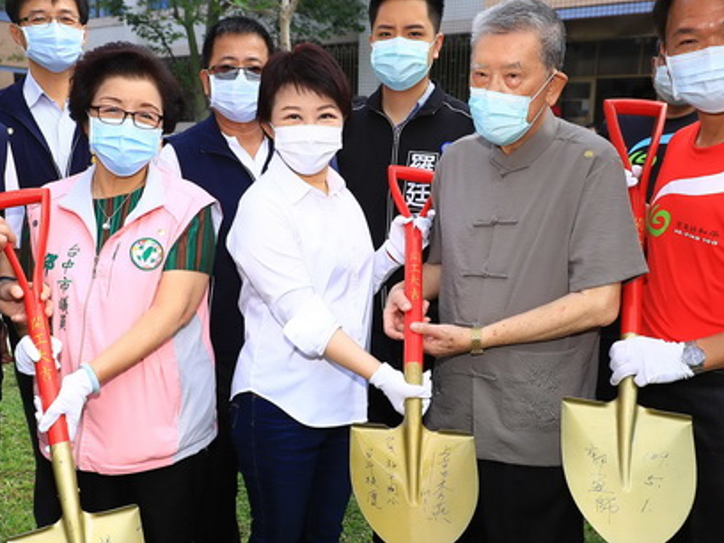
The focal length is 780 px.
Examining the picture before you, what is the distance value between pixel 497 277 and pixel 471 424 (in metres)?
0.42

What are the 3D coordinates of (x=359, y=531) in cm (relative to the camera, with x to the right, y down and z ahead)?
(-2, 123, 363)

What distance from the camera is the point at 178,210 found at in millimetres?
2224

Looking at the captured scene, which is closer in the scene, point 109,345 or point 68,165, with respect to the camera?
point 109,345

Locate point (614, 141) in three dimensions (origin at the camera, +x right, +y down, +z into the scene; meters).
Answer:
(0.79, -0.41, 2.53)

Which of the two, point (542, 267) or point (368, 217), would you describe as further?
point (368, 217)

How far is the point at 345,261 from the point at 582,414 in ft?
2.56

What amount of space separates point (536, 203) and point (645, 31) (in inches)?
650

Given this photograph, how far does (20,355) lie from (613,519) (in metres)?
1.61

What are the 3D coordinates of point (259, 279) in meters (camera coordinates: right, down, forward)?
(-0.29, 0.02, 2.16)

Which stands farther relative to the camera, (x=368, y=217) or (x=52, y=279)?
(x=368, y=217)

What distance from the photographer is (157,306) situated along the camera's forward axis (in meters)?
2.14

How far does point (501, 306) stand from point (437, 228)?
0.33m

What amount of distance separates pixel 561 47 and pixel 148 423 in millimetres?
1539

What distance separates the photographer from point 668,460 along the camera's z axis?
200cm

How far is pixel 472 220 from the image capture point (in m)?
2.19

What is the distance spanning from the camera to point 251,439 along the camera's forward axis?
2.27 metres

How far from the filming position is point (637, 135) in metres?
3.36

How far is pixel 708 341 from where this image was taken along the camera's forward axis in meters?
1.99

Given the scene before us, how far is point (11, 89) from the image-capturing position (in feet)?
9.84

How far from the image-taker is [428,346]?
2.08 m
